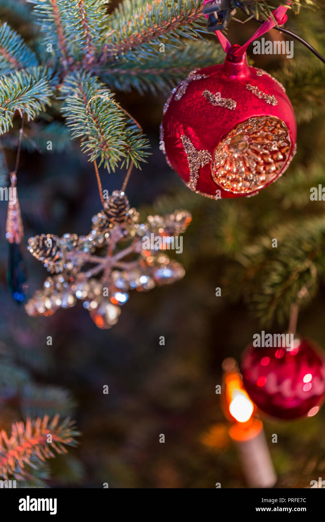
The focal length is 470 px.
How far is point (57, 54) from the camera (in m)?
0.251
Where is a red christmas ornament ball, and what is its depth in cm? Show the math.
Pixel: (229, 130)
Edge pixels: (211, 196), (244, 53)
Size in pixels = √((244 − 211)² + (196 − 53)²) = 147 px
Actual size ≈ 6.8 cm
Distance from the camera = focal length × actual size / size in pixels = 470 × 6.8 / 147 = 21.7 cm
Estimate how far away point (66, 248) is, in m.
0.262
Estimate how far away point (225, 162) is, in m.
0.226
